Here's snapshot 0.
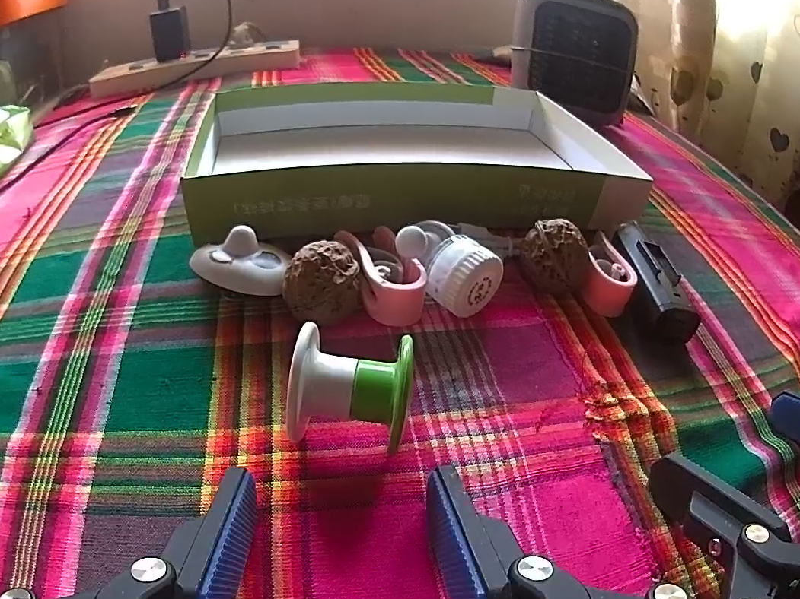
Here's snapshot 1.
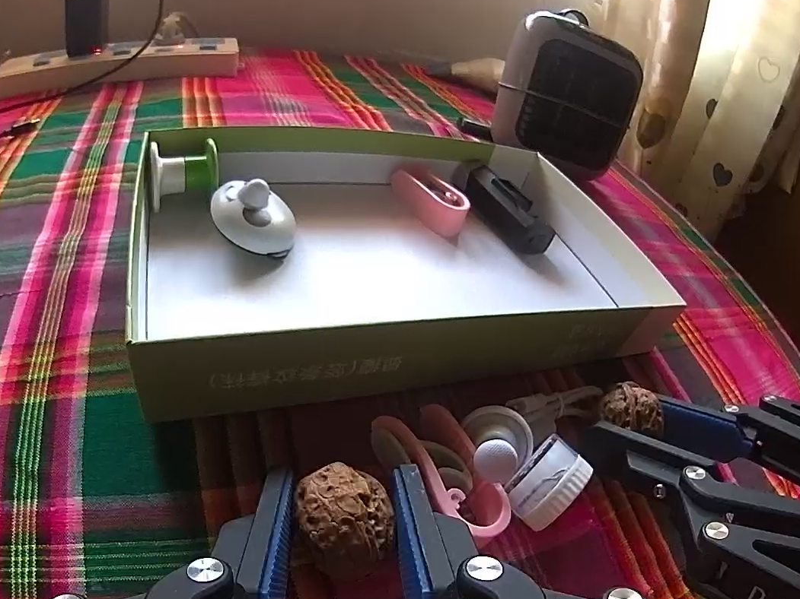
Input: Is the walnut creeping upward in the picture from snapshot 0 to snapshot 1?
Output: no
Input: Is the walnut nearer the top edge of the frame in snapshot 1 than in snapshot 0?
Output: no
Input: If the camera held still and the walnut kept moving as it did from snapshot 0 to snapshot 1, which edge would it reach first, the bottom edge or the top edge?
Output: the bottom edge
